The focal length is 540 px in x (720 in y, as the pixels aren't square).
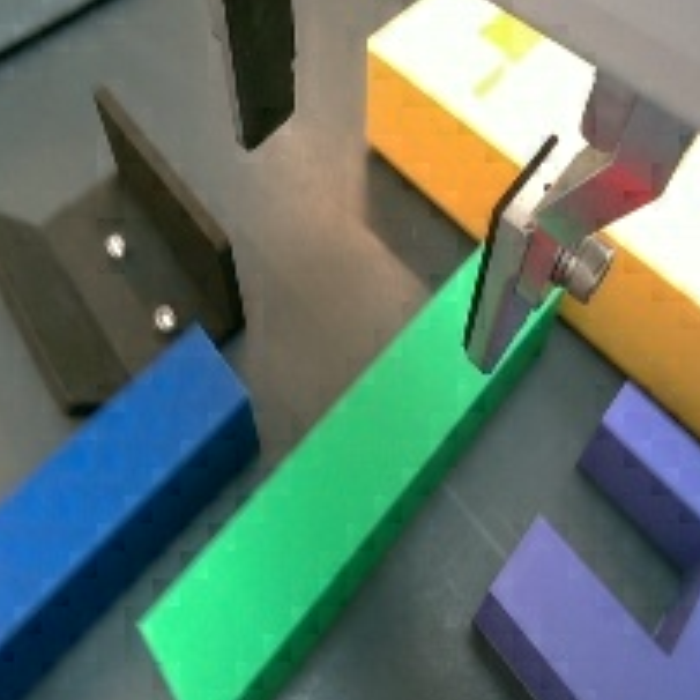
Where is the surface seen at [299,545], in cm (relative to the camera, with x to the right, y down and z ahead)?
(-1.8, 5.2, 19.2)

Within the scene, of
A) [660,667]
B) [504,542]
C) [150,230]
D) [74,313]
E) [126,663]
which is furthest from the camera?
[150,230]

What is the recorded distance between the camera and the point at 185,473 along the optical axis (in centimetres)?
21.1

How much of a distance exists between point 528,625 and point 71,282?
24.8cm

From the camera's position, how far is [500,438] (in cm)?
25.0

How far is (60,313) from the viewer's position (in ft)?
0.831

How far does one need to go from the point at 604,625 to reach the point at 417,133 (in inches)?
7.80

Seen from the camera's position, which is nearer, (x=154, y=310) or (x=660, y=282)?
(x=660, y=282)

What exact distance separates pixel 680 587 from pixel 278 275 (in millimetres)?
211

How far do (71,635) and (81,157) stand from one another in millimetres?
224

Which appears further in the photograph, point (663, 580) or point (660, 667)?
point (663, 580)

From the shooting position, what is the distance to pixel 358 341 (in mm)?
273

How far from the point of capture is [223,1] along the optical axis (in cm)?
13.6

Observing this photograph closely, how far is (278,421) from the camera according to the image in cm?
25.4

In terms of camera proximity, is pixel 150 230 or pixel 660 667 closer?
pixel 660 667

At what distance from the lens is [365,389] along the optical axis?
0.218 meters

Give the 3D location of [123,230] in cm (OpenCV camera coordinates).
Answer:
(-12.7, -5.0, 29.7)

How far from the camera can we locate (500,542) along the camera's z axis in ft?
0.754

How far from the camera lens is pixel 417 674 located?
0.683 feet

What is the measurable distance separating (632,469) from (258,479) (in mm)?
156

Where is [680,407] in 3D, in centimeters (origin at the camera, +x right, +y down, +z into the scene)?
(14.9, 1.9, 24.5)

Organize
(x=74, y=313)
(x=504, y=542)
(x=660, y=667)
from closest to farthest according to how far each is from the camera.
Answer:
(x=660, y=667) < (x=504, y=542) < (x=74, y=313)

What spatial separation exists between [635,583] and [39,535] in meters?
0.231
